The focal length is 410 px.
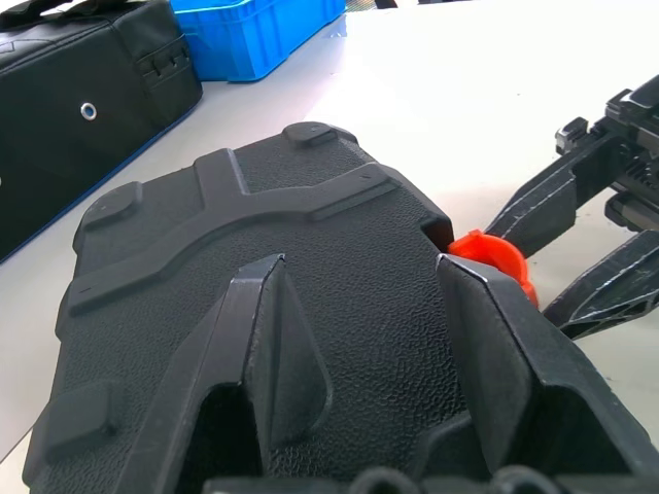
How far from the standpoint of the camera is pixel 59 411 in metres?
0.111

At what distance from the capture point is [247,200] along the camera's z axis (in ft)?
0.556

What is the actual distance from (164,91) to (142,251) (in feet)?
0.943

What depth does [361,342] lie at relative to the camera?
4.38 inches

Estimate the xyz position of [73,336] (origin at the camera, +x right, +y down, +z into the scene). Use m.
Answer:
(-0.092, 0.031, 0.144)

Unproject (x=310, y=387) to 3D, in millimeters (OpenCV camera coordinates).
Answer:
(-5, 37, 109)

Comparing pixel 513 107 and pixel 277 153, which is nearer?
pixel 277 153

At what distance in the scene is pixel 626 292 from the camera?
11.3 cm

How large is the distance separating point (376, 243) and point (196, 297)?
66 millimetres

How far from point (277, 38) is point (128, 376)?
0.454 m

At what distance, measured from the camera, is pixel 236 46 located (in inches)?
17.25

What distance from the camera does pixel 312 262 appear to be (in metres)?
0.140

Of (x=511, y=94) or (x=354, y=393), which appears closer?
(x=354, y=393)

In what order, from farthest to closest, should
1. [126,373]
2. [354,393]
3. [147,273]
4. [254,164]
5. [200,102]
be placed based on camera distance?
[200,102], [254,164], [147,273], [126,373], [354,393]

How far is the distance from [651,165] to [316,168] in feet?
0.411

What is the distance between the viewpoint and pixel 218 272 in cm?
14.7

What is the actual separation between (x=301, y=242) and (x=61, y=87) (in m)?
0.273

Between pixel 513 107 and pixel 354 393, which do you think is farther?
pixel 513 107

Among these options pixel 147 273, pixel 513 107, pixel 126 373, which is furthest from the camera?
pixel 513 107

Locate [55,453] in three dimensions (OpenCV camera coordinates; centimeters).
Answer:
(-7.1, 5.3, 10.4)

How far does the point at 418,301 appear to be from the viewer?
0.388 ft

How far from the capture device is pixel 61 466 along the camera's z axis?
0.103 metres

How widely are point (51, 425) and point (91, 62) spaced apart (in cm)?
31.3
